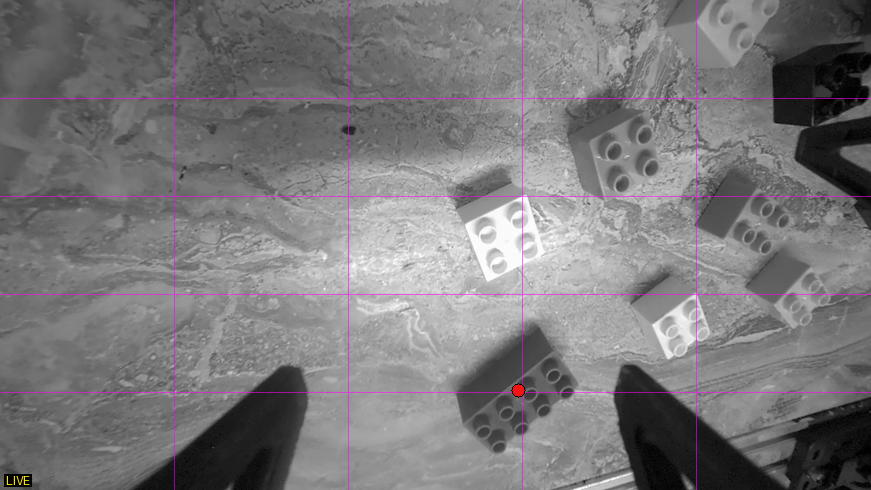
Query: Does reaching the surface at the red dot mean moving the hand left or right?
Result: Right
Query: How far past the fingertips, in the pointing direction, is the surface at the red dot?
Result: 6.0cm
